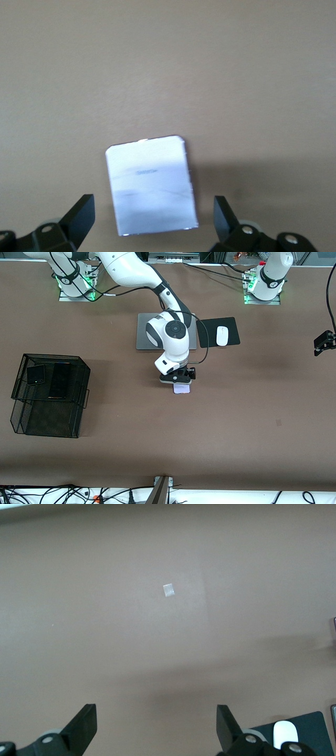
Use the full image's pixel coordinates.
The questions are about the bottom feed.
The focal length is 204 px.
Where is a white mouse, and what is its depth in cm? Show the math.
Pixel: (286, 733)
Opposite edges: (273, 734), (297, 734)
Size in pixels = 297 − 273 = 24 px
Actual size ≈ 5.9 cm
Distance = focal length × actual size ÷ size in pixels = 204 × 5.9 ÷ 24 = 50.2 cm
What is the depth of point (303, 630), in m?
0.52
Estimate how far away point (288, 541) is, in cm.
51.2
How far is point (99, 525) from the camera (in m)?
0.53
